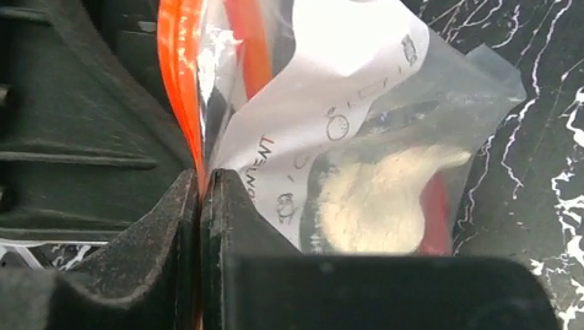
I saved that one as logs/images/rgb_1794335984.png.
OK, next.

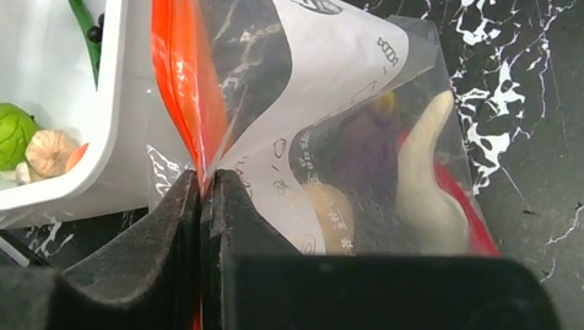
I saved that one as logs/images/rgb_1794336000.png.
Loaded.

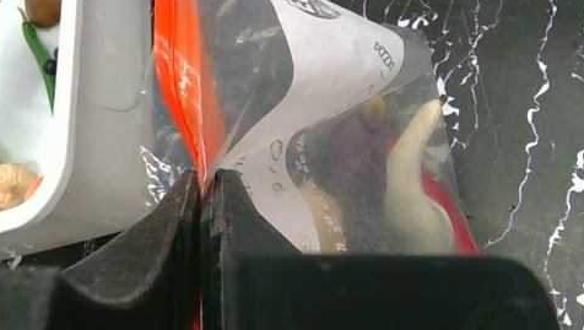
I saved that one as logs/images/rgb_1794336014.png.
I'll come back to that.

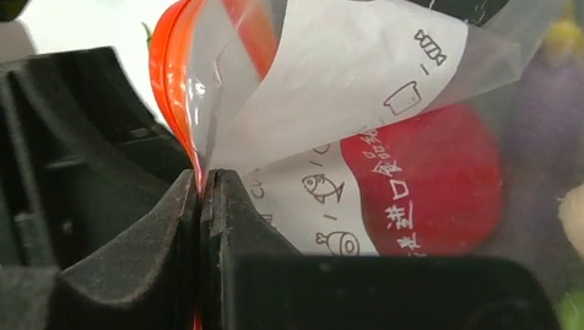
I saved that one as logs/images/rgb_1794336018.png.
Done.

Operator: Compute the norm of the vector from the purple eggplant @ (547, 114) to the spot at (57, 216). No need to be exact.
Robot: 29 centimetres
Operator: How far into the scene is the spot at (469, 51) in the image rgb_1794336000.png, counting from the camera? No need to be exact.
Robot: 39 centimetres
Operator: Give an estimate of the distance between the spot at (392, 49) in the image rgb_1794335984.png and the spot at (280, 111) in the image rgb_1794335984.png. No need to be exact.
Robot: 4 centimetres
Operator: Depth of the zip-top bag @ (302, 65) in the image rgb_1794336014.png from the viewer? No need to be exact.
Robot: 14 centimetres
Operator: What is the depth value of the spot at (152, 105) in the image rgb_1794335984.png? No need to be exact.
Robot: 15 centimetres
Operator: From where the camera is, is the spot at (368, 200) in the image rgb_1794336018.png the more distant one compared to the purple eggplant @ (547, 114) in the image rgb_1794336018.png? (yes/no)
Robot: No
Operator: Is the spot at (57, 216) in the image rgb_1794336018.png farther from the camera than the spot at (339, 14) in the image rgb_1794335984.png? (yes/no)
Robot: Yes
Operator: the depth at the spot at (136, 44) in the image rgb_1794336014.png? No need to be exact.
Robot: 47 centimetres
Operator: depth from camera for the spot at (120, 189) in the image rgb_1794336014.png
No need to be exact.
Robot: 41 centimetres
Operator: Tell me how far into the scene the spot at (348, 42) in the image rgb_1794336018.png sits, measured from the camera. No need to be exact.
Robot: 16 centimetres
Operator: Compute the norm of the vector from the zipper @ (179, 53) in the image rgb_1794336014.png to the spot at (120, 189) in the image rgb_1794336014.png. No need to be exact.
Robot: 31 centimetres
